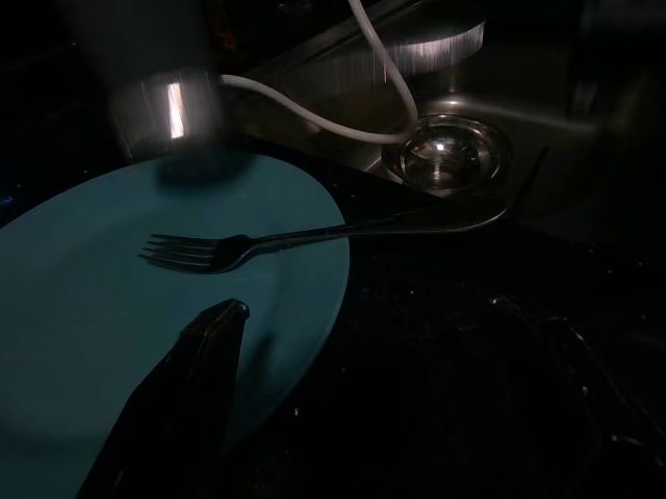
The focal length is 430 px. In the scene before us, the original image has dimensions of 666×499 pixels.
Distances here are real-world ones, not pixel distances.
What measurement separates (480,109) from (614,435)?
0.647m

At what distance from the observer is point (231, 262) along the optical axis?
0.642 feet

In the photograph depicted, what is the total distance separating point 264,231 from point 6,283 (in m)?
0.131

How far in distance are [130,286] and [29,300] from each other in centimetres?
5.0

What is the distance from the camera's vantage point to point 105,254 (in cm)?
22.2

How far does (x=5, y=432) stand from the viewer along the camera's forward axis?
5.85 inches

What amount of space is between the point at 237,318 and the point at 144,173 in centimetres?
19.0

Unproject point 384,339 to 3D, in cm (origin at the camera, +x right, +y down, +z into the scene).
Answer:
(1.7, 3.4, 15.4)

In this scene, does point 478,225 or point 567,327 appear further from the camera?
point 478,225

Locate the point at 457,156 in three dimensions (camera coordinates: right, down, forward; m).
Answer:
(0.156, -0.116, 0.547)

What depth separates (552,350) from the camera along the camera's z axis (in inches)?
3.15

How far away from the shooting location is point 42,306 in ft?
0.651

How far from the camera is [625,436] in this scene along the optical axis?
0.062m

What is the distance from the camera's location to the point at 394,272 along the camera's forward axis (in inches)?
6.99

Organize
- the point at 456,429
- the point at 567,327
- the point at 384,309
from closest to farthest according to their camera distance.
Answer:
1. the point at 567,327
2. the point at 456,429
3. the point at 384,309

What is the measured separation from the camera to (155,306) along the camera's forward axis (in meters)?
0.188

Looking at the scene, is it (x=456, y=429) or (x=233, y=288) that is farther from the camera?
(x=233, y=288)

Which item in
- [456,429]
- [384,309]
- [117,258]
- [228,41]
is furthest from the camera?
[228,41]

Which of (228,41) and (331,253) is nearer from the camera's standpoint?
(331,253)

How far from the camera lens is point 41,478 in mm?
131

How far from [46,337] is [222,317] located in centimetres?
13.6

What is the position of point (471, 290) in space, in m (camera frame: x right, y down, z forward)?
(0.052, 0.017, 0.164)

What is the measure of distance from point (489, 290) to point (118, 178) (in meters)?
0.220
